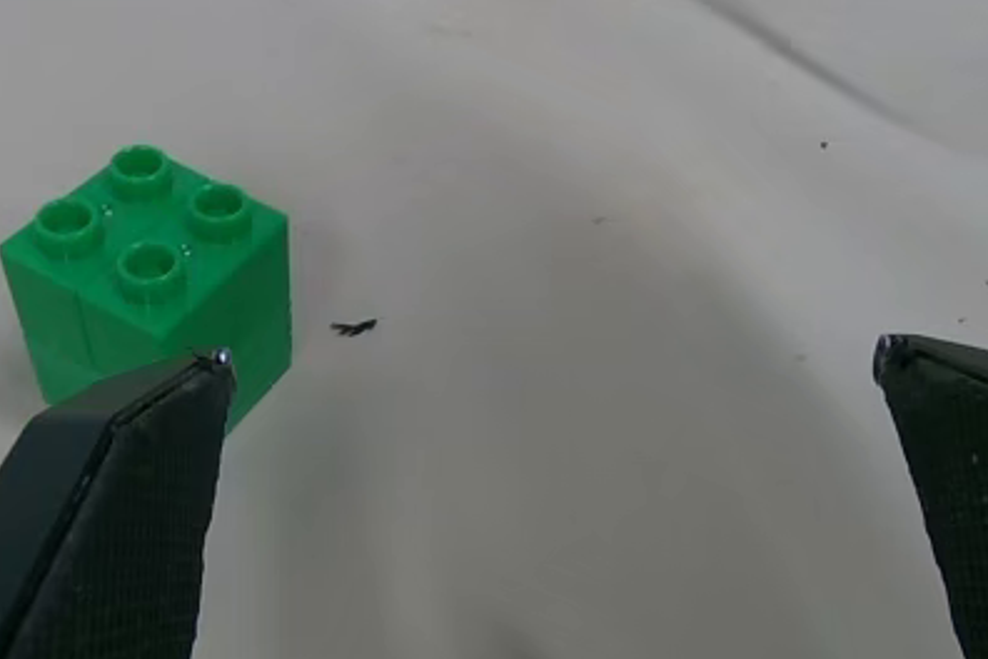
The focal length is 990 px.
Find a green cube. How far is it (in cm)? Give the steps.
Position in the image: (153, 263)
Opposite edges: (4, 261), (289, 296)
Size in the image = sqrt((289 - 4)^2 + (296 - 261)^2) = 287 px
Physical size: about 4.4 cm
Depth = focal length * physical size / size in the image = 990 * 4.4 / 287 = 15.2 cm
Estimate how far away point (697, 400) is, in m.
0.194
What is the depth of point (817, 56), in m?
0.285
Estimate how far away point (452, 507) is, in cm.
17.0
